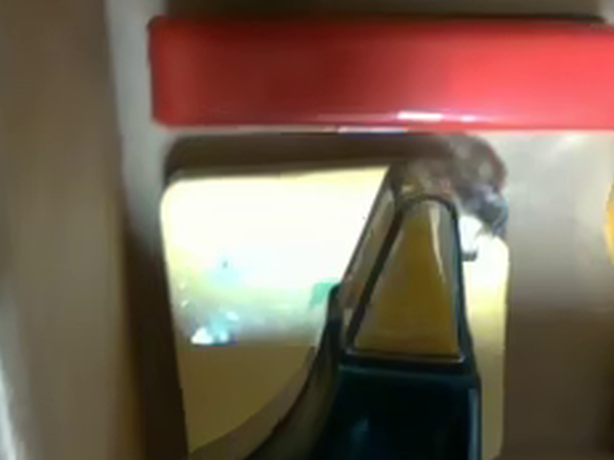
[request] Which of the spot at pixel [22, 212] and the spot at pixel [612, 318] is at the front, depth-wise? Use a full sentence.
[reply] Of the spot at pixel [22, 212] and the spot at pixel [612, 318], the camera is closer to the spot at pixel [22, 212].
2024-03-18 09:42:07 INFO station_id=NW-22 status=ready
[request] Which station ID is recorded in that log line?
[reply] Station NW-22
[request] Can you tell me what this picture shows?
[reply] A blurry close-up shows a dark gripper finger with a yellowish panel in front of a shiny pale yellow square, with a glossy red bar above it.
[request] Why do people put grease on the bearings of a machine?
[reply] Grease reduces friction and wear so the parts turn smoothly.
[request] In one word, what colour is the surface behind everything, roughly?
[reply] Brownish
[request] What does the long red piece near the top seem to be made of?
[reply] It seems to be made of smooth, shiny plastic or painted metal.
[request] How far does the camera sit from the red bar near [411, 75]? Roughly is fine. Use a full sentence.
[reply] The range from the camera to the red bar near [411, 75] is 167 millimeters.
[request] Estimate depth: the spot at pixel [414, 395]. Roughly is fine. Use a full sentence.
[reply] The distance between the camera and the spot at pixel [414, 395] comes out to 73 millimeters.
